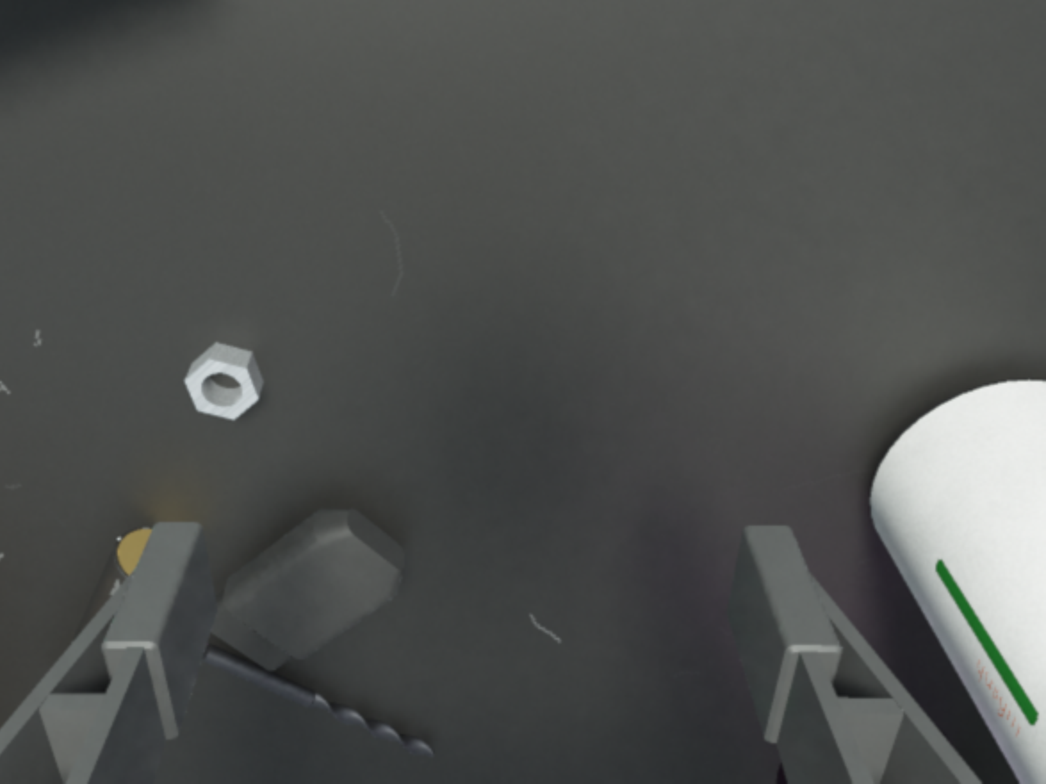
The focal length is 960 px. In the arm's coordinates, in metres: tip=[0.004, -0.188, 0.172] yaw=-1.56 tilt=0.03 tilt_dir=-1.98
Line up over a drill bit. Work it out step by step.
Drill bit: at (309, 697)
Going straight down, the gripper lands at: (463, 293)
Gap right in the picture: about -0.039 m
Gap up in the picture: about -0.114 m
Picture right, in the arm's axes = (cos(yaw), sin(yaw)) = (cos(-1.56), sin(-1.56)) = (0.011, -1.000)
Picture up, in the arm's axes = (-sin(yaw), cos(yaw)) = (1.000, 0.011)
Move = gap right * picture right + gap up * picture up = -0.039 * (0.011, -1.000) + (-0.114) * (1.000, 0.011) = (-0.114, 0.038) m
Goal = tip + move = (0.004, -0.188) + (-0.114, 0.038) = (-0.110, -0.150) m
Distance to move = sqrt((-0.114)^2 + 0.038^2) = 0.120 m
Lined up before the move (within 0.02 m)? 0.120 >= 0.02, so no
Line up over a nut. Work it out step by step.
Nut: at (218, 394)
Going straight down, the gripper lands at: (463, 293)
Gap right in the picture: about -0.050 m
Gap up in the picture: about -0.020 m
Picture right, in the arm's axes = (cos(yaw), sin(yaw)) = (cos(-1.56), sin(-1.56)) = (0.011, -1.000)
Picture up, in the arm's axes = (-sin(yaw), cos(yaw)) = (1.000, 0.011)
Move = gap right * picture right + gap up * picture up = -0.050 * (0.011, -1.000) + (-0.020) * (1.000, 0.011) = (-0.021, 0.050) m
Goal = tip + move = (0.004, -0.188) + (-0.021, 0.050) = (-0.017, -0.138) m
Distance to move = sqrt((-0.021)^2 + 0.050^2) = 0.054 m
Lined up before the move (within 0.02 m)? 0.054 >= 0.02, so no
